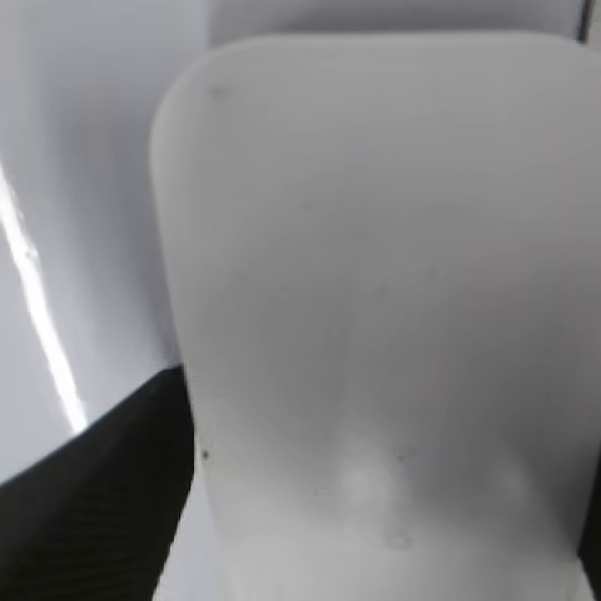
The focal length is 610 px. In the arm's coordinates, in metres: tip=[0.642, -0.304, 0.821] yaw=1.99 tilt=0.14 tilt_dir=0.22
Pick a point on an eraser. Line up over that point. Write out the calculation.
Eraser: pixel (400, 288)
Where the gripper would land: (371, 406)
Error right in the image: about 0.004 m
Error up in the image: about 0.039 m
Image right, in the arm's axes = (cos(yaw), sin(yaw)) = (cos(1.99), sin(1.99)) = (-0.407, 0.913)
Image up, in the arm's axes = (-sin(yaw), cos(yaw)) = (-0.913, -0.407)
Move = error right * image right + error up * image up = 0.004 * (-0.407, 0.913) + 0.039 * (-0.913, -0.407) = (-0.037, -0.012) m
Target = tip + move = (0.642, -0.304) + (-0.037, -0.012) = (0.605, -0.316) m
Length of the move = sqrt((-0.037)^2 + (-0.012)^2) = 0.039 m
Lined up before the move (within 0.02 m)? 0.039 >= 0.02, so no
